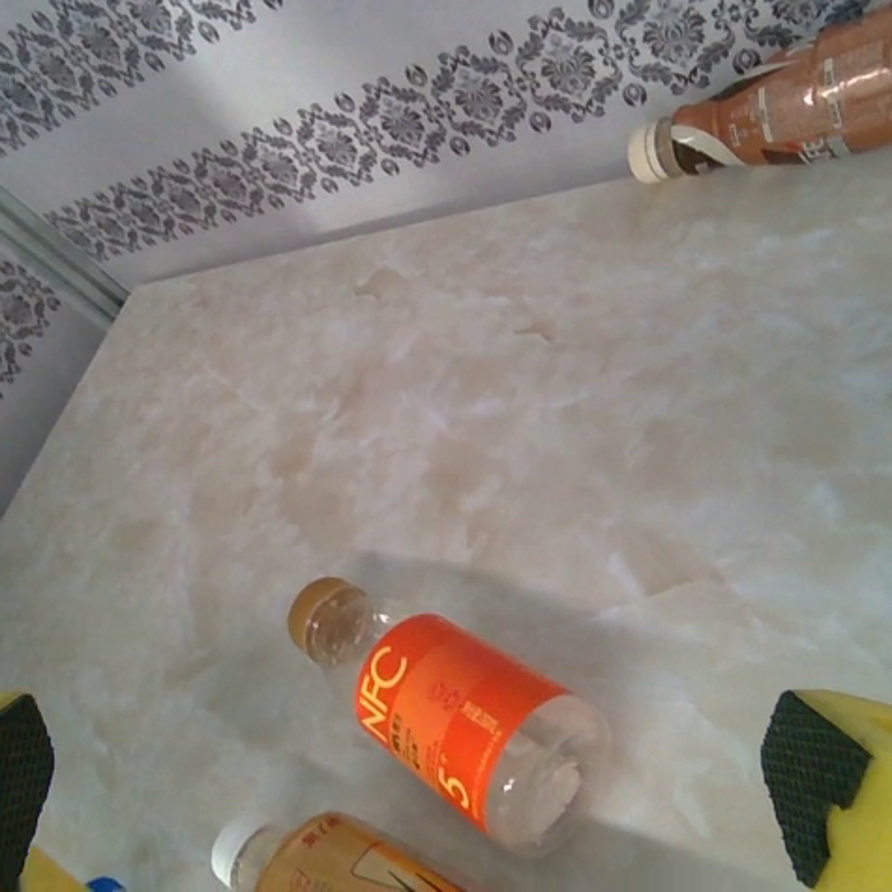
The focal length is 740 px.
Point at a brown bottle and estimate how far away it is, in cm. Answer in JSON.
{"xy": [834, 96], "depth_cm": 32.8}
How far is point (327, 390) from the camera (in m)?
0.505
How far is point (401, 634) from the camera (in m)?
0.299
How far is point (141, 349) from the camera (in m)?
0.697
